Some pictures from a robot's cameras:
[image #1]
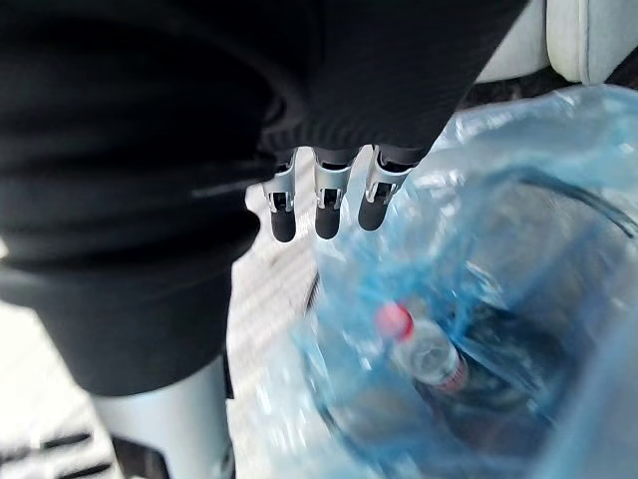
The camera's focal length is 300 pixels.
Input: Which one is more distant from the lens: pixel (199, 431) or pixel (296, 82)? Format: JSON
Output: {"answer": "pixel (199, 431)"}
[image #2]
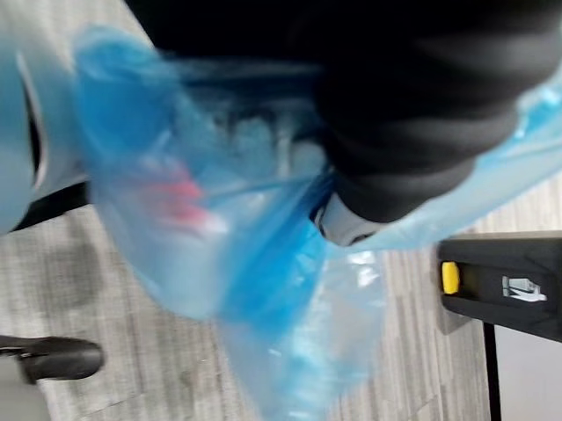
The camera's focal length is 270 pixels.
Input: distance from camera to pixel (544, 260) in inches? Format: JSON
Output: {"answer_in": 29.0}
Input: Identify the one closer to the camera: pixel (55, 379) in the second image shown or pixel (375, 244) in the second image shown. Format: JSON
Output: {"answer": "pixel (375, 244) in the second image shown"}
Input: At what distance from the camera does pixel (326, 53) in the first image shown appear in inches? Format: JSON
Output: {"answer_in": 1.9}
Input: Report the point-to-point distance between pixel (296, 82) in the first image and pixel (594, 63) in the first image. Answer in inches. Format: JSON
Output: {"answer_in": 17.2}
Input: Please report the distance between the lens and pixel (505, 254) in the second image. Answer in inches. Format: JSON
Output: {"answer_in": 32.4}
